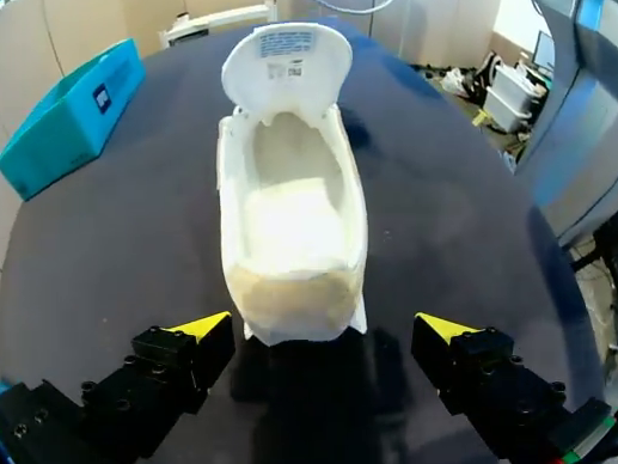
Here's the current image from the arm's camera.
What distance is there between point <159, 249> and point <212, 339>?
A: 27.9 centimetres
B: 18.7 centimetres
-> B
Let me know the depth of point <377, 315>.
A: 19.4 centimetres
B: 9.3 centimetres
C: 4.5 centimetres
-> A
Where along the depth axis is point <153, 396>, counting from the camera?
A: 2.2 centimetres
B: 9.8 centimetres
C: 1.0 centimetres
D: 4.6 centimetres
-> D
Please verify whether the lens is less than 10 centimetres from point <159, 249>.
A: No
B: Yes
-> A
Checking: how far is point <476, 78> from my camera right now?
A: 179.5 centimetres
B: 360.7 centimetres
-> A
How far is point <153, 396> away from point <465, 34>?
A: 2111.2 centimetres
B: 1101.6 centimetres
C: 574.9 centimetres
D: 300.0 centimetres
-> D
